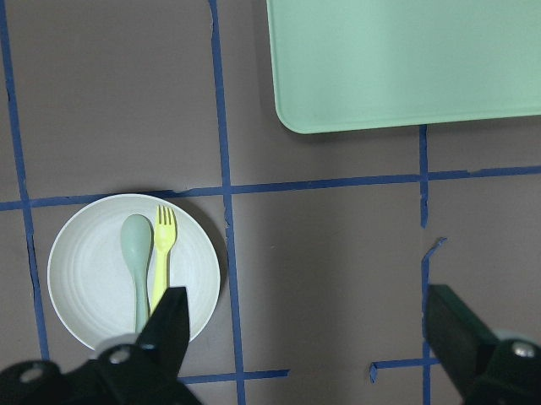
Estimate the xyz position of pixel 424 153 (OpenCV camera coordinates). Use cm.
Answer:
(17.8, -5.8, 47.8)

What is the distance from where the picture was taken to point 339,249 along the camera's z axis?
1.602ft

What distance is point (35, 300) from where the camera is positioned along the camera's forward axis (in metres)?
0.486

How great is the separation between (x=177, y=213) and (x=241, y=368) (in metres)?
0.214

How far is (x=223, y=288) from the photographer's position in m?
0.492

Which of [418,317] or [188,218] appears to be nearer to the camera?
[188,218]

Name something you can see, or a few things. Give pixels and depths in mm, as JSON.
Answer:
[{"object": "pale-yellow fork", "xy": [160, 261], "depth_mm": 479}]

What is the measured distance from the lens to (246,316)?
1.625ft

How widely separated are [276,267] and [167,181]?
168 mm

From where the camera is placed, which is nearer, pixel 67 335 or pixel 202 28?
pixel 202 28

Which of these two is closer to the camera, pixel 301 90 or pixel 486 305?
pixel 301 90

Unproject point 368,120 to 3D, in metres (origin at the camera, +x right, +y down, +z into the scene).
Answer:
(0.109, -0.096, 0.469)

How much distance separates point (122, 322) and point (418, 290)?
0.371m

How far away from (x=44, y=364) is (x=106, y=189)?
407 millimetres

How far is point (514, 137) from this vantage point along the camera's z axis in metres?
0.479

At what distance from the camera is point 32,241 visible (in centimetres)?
47.7

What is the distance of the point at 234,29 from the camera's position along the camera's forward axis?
45.5 cm

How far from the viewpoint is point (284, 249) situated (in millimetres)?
487
